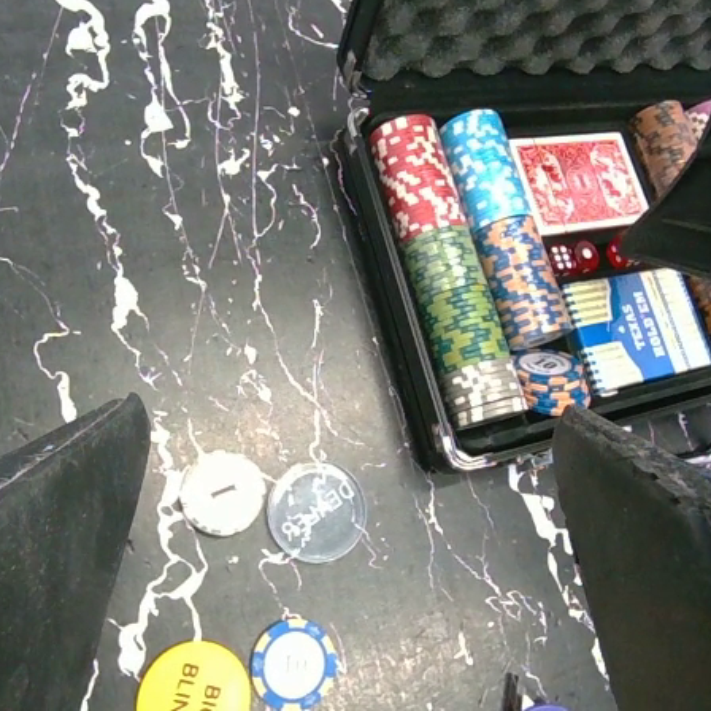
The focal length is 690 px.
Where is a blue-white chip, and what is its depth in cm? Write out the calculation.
Position in the image: (295, 664)
Endpoints: (251, 664), (337, 664)
Span in the image = 337 - 251 = 86 px
Real span: about 4.0 cm
Distance from the camera = focal length * real span / span in the image = 690 * 4.0 / 86 = 32.1 cm
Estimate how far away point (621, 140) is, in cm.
44.9
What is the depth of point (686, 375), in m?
0.41
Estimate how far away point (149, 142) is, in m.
0.38
